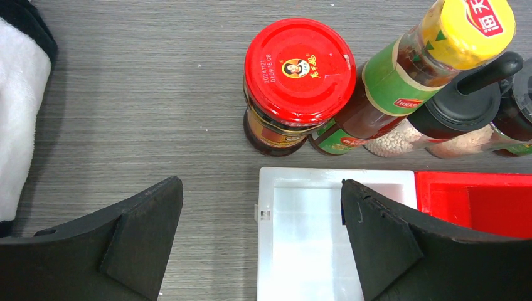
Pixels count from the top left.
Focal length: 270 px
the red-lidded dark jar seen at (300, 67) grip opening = 6 centimeters
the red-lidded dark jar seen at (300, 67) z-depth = 15 centimeters
